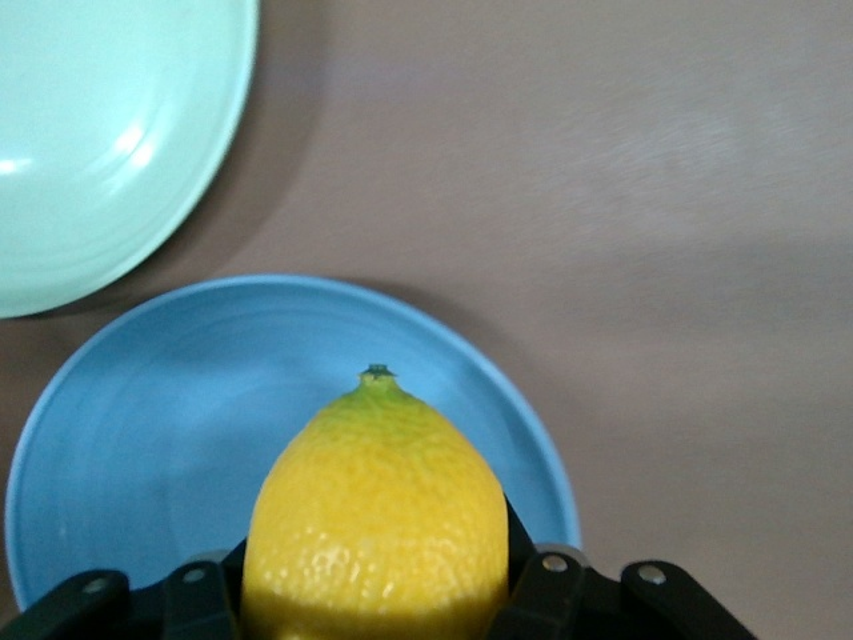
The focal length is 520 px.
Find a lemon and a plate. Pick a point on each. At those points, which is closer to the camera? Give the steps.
Lemon: pixel (377, 539), depth ~ 9.5 cm
Plate: pixel (123, 92), depth ~ 18.3 cm
Compare the depths: 9.5 < 18.3
Closer: lemon
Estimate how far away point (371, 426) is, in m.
0.112
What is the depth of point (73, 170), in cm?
18.8
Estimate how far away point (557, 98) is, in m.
0.175
